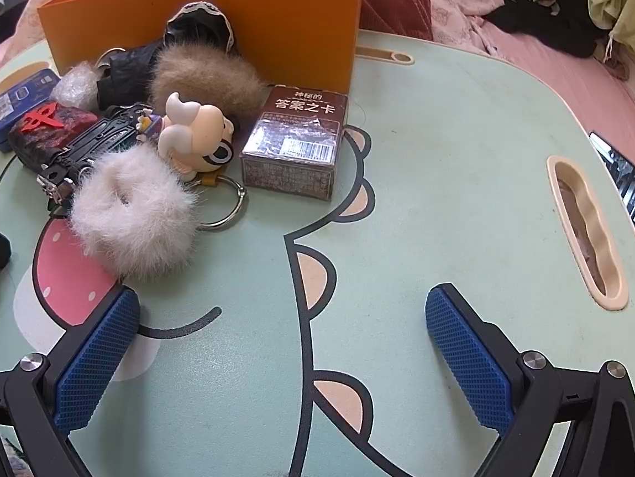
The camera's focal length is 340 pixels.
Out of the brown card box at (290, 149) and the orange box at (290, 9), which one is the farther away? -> The orange box sits farther back.
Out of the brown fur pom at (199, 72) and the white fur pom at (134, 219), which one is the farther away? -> The brown fur pom sits farther back.
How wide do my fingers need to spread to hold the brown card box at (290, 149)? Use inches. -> Roughly 1.5 in.
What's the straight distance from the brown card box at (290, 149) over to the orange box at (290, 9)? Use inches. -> About 3.3 in, straight-line.
